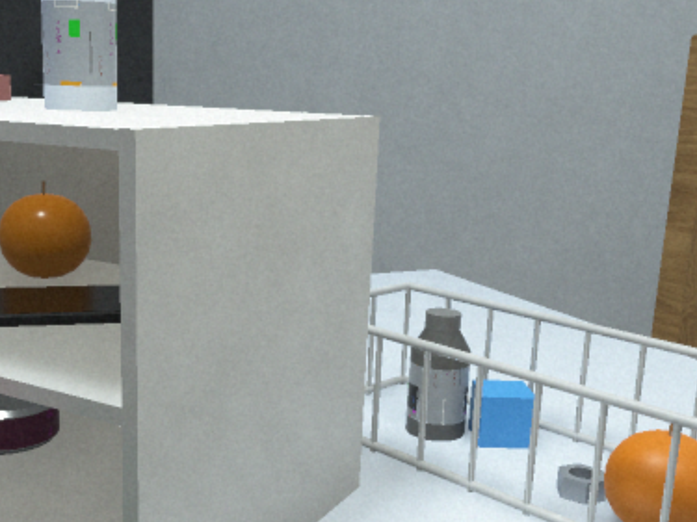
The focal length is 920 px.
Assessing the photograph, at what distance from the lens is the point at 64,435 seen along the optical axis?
72.0 centimetres

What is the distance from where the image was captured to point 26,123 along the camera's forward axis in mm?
427

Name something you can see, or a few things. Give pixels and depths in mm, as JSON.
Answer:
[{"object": "bottle", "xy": [443, 379], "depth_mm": 769}, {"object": "block", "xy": [504, 415], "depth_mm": 768}]

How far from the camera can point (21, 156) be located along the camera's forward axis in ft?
2.559

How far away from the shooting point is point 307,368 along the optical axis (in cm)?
57.9

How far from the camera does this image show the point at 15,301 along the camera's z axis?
1.909 feet

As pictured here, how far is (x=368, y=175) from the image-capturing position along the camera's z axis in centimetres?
62.6

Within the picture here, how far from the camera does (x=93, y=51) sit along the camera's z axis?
0.560 meters

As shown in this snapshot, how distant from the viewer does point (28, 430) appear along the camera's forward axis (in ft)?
2.230
